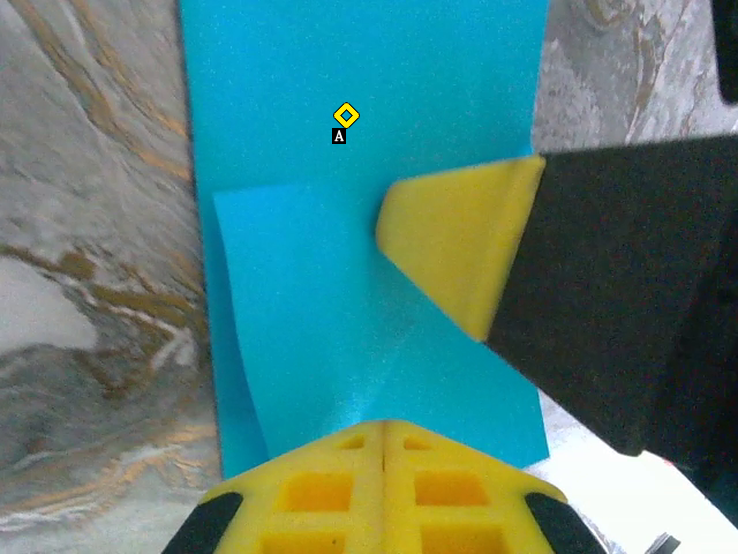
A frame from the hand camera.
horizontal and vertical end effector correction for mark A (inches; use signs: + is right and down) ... -0.3, -2.4
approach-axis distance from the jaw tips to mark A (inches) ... 1.3
